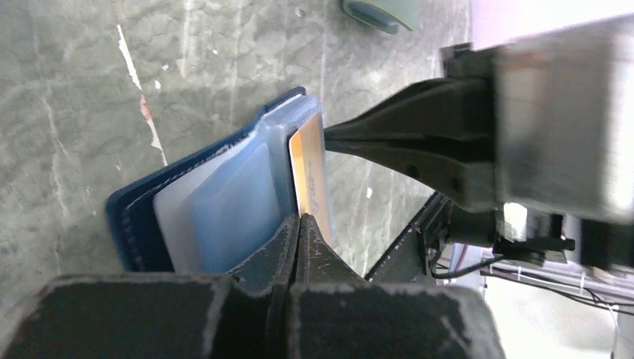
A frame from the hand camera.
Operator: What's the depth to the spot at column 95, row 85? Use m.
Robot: Approx. 0.122 meters
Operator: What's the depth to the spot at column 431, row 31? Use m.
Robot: Approx. 0.398 meters
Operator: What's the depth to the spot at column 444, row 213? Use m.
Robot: Approx. 0.449 meters
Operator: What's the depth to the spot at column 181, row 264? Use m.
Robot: Approx. 0.128 meters
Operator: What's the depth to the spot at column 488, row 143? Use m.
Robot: Approx. 0.126 meters
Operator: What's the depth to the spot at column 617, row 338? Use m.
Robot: Approx. 0.650 meters
